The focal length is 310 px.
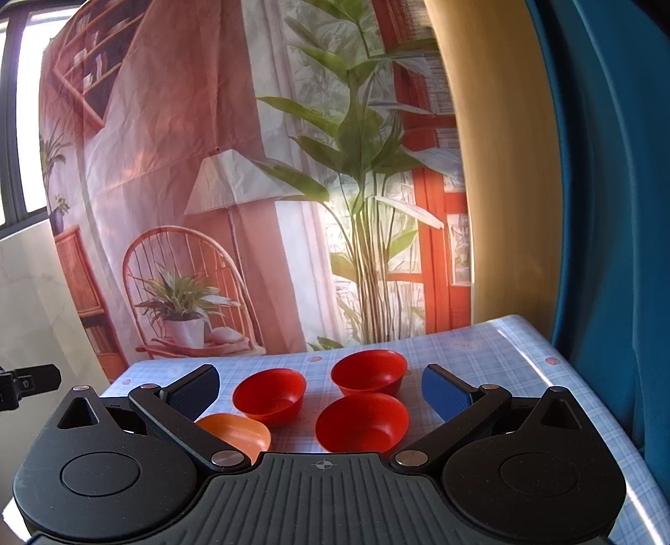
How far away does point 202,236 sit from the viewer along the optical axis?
685 millimetres

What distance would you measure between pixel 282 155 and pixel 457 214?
0.369 meters

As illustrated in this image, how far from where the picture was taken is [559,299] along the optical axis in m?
0.572

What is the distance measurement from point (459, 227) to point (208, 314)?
625 mm

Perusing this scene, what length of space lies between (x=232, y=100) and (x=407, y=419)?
66.6cm

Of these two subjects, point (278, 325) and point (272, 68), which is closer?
point (272, 68)

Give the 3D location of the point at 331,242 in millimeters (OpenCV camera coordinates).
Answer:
(22, -104, 647)

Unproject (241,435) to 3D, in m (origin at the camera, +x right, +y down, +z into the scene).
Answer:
(-0.118, 0.212, 0.422)

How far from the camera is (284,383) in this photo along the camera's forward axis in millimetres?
500

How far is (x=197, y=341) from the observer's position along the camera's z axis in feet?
2.629

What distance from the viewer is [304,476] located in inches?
2.05

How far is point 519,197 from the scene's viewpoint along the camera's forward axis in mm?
575

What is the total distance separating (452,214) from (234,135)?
1.561 feet

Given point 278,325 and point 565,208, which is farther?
point 278,325

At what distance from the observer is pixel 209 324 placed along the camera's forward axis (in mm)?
776

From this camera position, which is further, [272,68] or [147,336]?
[147,336]

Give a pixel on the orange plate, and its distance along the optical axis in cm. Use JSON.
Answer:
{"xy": [239, 432], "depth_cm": 42.5}

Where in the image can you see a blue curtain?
[620,210]

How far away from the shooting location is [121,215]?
705 mm
